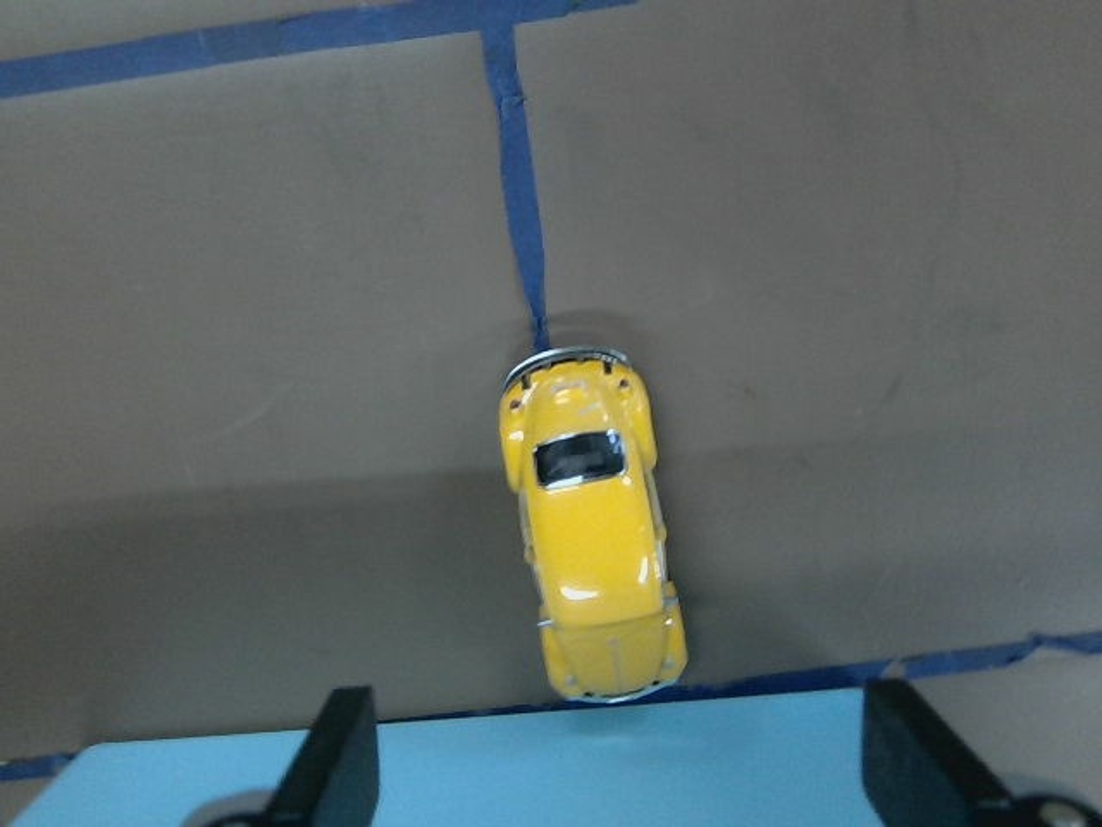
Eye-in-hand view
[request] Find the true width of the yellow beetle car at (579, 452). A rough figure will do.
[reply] 4 centimetres
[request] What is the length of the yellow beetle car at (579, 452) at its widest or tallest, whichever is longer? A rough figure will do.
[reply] 12 centimetres
